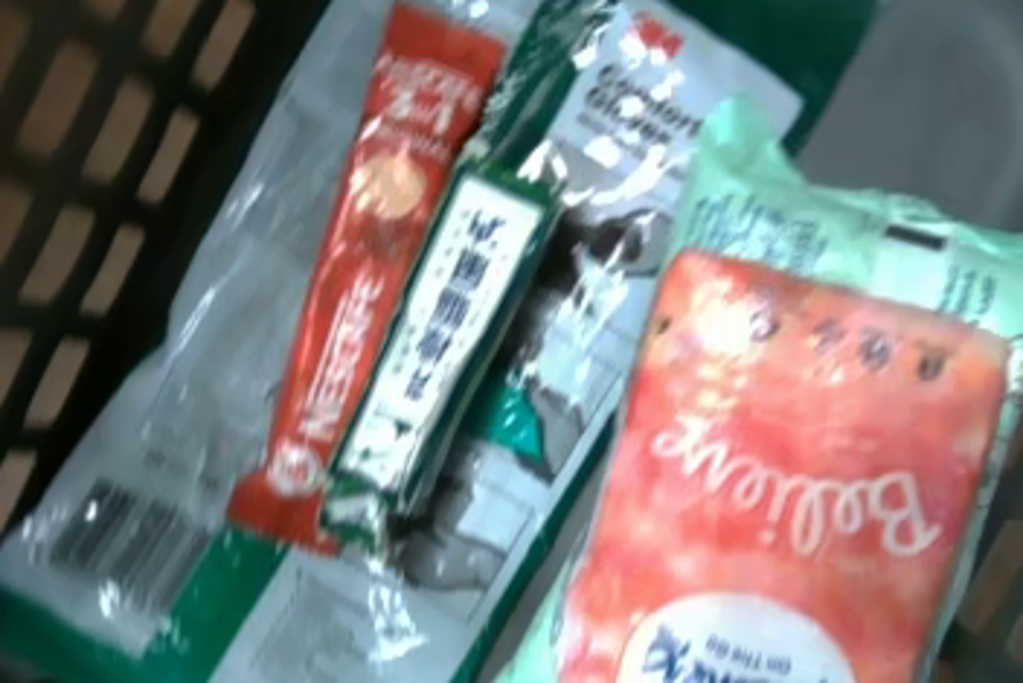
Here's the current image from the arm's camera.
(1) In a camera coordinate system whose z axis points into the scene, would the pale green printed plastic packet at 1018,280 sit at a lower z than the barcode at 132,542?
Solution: Yes.
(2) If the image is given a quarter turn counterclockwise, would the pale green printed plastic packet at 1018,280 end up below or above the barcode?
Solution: Above.
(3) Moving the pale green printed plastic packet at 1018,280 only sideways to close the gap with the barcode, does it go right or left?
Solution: Left.
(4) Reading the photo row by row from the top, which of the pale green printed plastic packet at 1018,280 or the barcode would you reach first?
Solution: The pale green printed plastic packet.
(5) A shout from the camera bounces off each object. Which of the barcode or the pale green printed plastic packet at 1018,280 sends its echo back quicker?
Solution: The pale green printed plastic packet.
